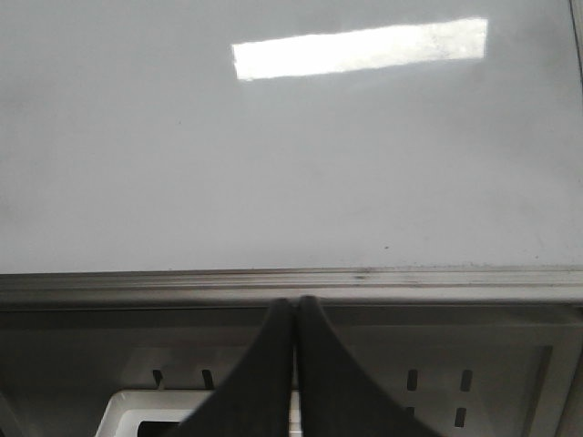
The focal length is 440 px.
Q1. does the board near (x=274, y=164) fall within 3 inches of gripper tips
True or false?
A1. false

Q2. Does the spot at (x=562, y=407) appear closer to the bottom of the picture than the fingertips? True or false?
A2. true

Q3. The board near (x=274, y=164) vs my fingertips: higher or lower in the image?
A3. higher

